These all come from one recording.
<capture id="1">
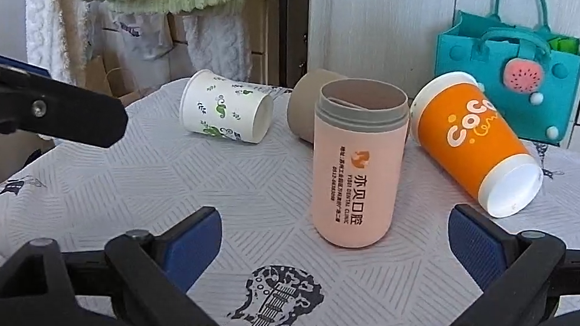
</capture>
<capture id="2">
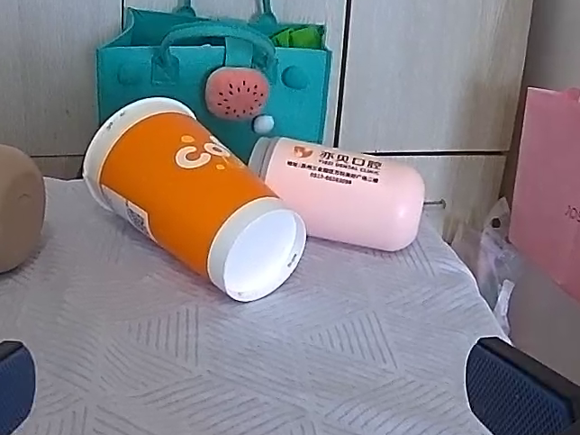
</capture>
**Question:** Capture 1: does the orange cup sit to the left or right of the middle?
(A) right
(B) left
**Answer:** A

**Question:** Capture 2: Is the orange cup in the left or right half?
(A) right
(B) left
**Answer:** B

